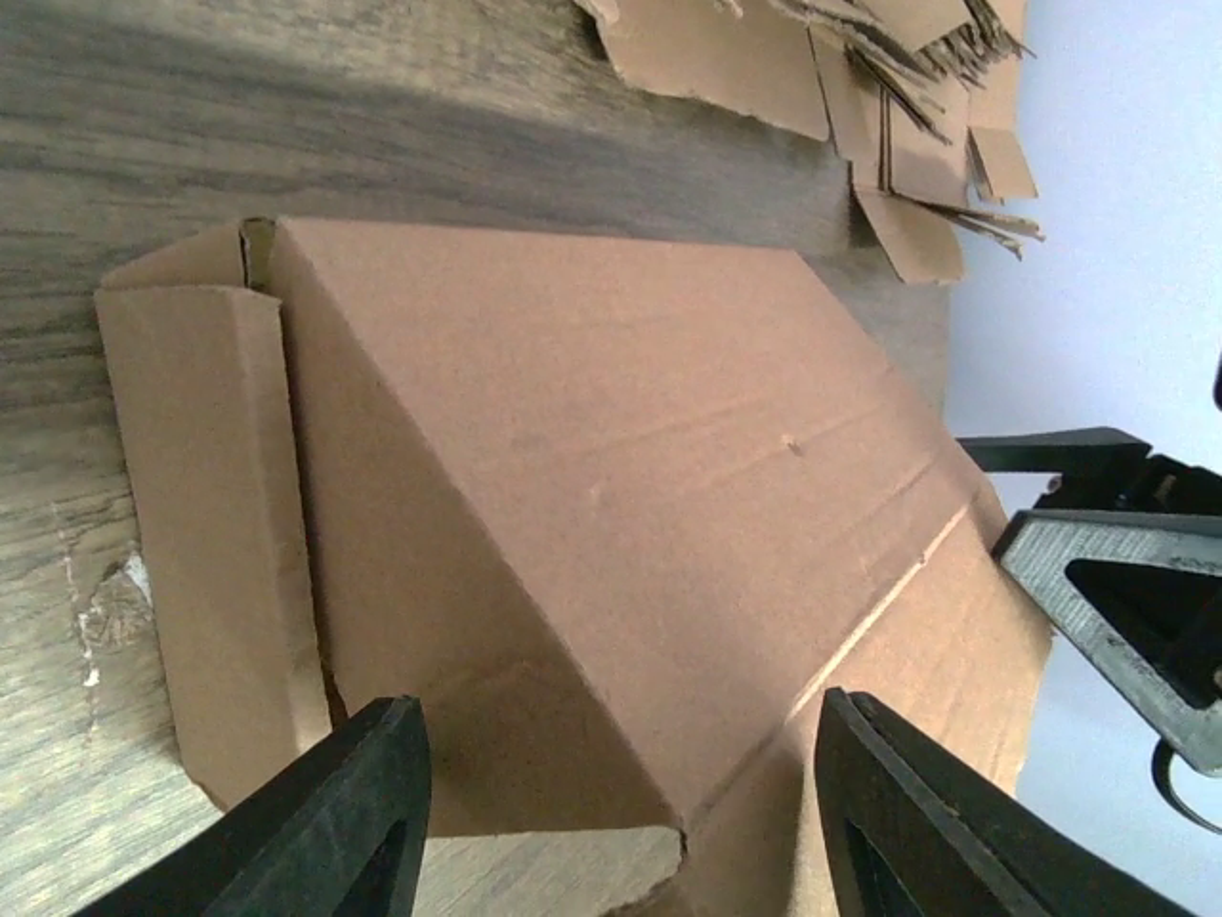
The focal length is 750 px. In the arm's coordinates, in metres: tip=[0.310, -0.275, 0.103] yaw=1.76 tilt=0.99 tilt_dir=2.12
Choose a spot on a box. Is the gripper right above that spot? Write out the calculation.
Box: pixel (631, 497)
Going straight down, the gripper lands at: (623, 737)
Gap right in the image ≈ 0.016 m
Gap up in the image ≈ 0.027 m
Image right, in the arm's axes = (cos(yaw), sin(yaw)) = (cos(1.76), sin(1.76)) = (-0.188, 0.982)
Image up, in the arm's axes = (-sin(yaw), cos(yaw)) = (-0.982, -0.188)
Move = gap right × image right + gap up × image up = 0.016 × (-0.188, 0.982) + 0.027 × (-0.982, -0.188) = (-0.030, 0.011) m
Target = tip + move = (0.310, -0.275) + (-0.030, 0.011) = (0.280, -0.264) m
Distance to move = √((-0.030)² + 0.011²) = 0.032 m
Lined up (within 0.02 m)? 0.032 ≥ 0.02, so no
